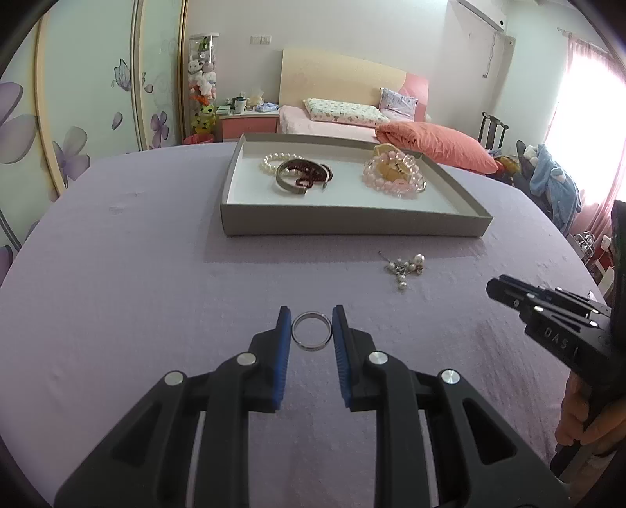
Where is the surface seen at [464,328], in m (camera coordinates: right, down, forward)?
(0.132, 0.063, 0.172)

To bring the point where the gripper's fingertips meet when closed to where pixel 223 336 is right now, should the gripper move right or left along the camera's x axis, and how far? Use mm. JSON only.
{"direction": "left", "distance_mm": 59}

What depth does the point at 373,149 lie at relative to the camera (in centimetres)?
37.8

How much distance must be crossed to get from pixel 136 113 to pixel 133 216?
1.32 m

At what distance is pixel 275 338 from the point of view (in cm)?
8.6

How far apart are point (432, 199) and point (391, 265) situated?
0.616ft

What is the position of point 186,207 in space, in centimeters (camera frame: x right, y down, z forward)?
(-14.0, -5.3, 23.7)

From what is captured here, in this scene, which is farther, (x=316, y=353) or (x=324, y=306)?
(x=324, y=306)

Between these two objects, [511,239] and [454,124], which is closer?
[511,239]

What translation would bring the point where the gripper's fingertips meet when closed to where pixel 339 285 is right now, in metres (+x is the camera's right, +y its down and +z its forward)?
(0.022, -0.011, 0.060)

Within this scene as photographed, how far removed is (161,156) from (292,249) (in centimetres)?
31.8

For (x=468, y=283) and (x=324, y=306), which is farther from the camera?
(x=468, y=283)

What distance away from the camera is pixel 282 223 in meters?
0.21

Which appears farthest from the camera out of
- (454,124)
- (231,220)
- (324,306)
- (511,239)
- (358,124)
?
(454,124)

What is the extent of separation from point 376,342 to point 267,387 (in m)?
0.11

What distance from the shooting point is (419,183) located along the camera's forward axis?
1.038 feet

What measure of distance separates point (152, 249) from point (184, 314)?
0.08m

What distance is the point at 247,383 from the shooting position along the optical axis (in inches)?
2.58

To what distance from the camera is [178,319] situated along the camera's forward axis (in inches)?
5.81

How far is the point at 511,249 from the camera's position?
0.899ft

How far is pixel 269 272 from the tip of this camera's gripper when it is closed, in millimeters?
72

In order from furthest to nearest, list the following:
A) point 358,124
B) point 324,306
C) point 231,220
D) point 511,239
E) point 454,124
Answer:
point 454,124, point 358,124, point 511,239, point 231,220, point 324,306

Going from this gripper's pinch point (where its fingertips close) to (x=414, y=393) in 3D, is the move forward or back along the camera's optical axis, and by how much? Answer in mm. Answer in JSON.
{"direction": "back", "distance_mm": 74}

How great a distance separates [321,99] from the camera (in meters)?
1.83

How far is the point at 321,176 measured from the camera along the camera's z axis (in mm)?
300

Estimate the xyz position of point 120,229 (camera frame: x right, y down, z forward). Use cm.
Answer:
(-21.0, -2.8, 20.0)

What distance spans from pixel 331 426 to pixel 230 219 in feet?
0.58
